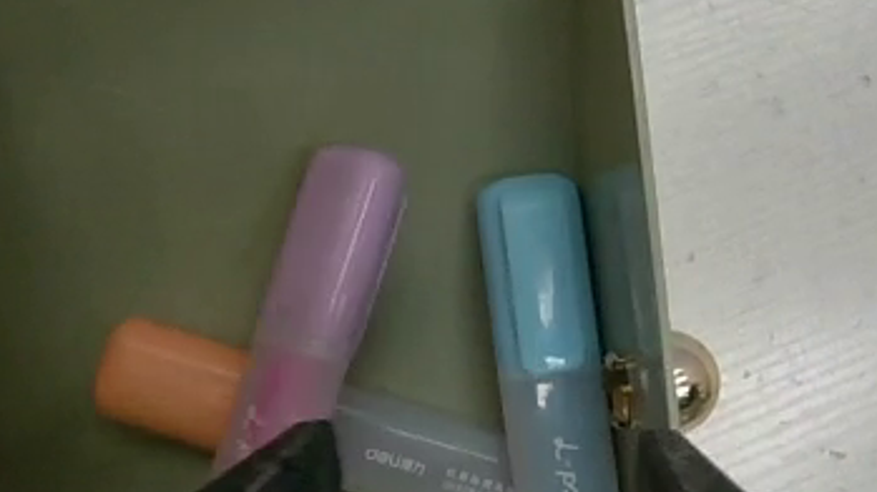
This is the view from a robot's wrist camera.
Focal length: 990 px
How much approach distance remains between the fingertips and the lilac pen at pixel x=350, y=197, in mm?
73 mm

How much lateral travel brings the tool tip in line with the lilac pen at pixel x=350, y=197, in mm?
31 mm to the left

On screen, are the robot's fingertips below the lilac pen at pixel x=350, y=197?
yes

